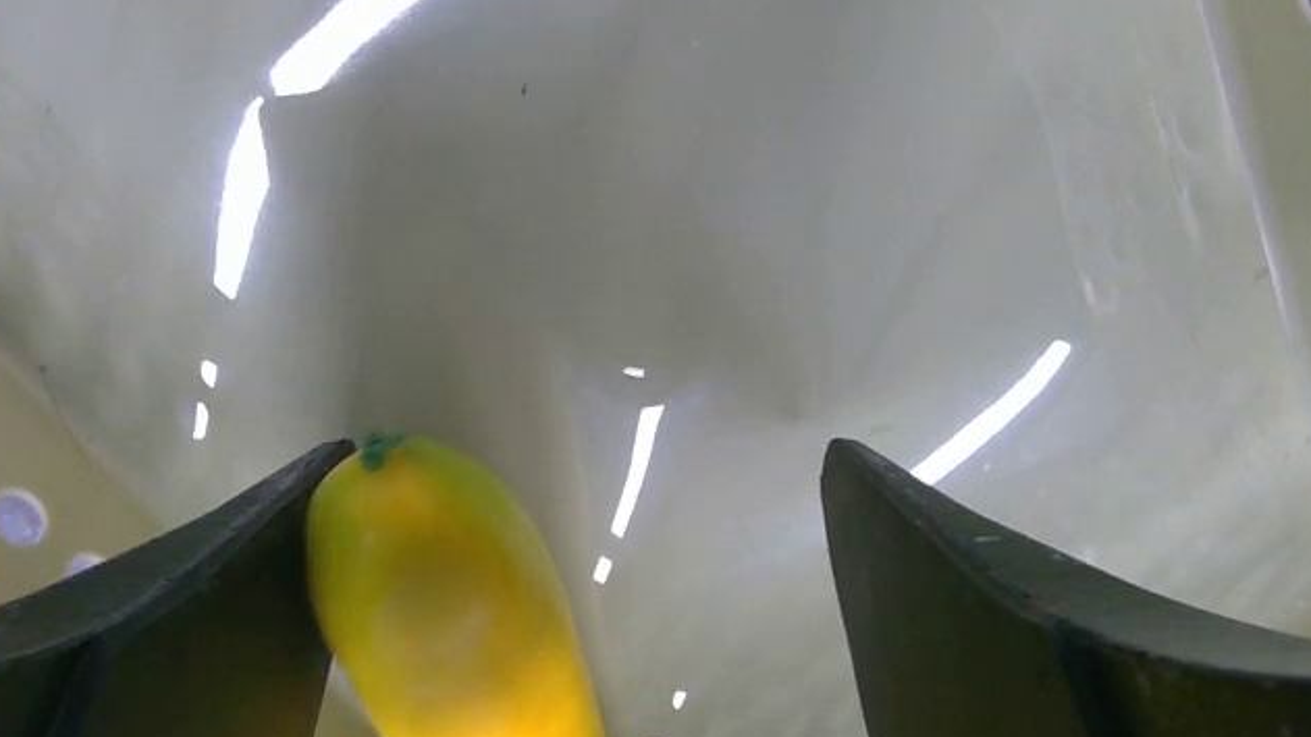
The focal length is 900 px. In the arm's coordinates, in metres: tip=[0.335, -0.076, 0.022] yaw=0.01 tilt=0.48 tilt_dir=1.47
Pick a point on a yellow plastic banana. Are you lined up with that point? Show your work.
Yellow plastic banana: at (431, 576)
Going straight down, the gripper lands at: (587, 438)
Offset right in the image: about -0.023 m
Offset up in the image: about 0.001 m
Image right, in the arm's axes = (cos(yaw), sin(yaw)) = (cos(0.01), sin(0.01)) = (1.000, 0.010)
Image up, in the arm's axes = (-sin(yaw), cos(yaw)) = (-0.010, 1.000)
Move = offset right * image right + offset up * image up = -0.023 * (1.000, 0.010) + 0.001 * (-0.010, 1.000) = (-0.023, 0.001) m
New position = tip + move = (0.335, -0.076) + (-0.023, 0.001) = (0.312, -0.075) m
Length of the move = sqrt((-0.023)^2 + 0.001^2) = 0.023 m
Lined up (within 0.02 m)? 0.023 >= 0.02, so no
